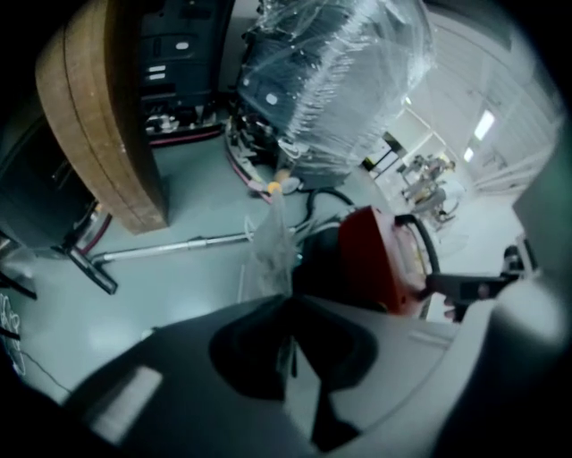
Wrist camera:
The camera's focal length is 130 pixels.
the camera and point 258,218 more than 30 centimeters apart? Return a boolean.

true

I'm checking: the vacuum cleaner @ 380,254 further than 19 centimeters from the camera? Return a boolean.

false

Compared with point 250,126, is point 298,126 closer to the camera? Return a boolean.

true

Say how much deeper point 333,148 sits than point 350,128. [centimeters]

8.2 centimeters

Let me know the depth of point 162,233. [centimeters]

39.5 centimeters

